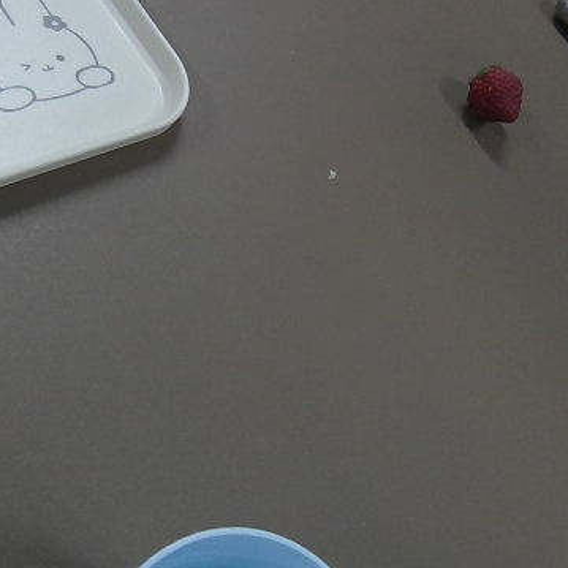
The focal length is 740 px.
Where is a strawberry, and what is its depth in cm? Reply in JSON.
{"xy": [497, 94], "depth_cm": 42.5}
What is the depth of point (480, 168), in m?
0.43
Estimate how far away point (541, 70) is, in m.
0.51
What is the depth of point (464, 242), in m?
0.39
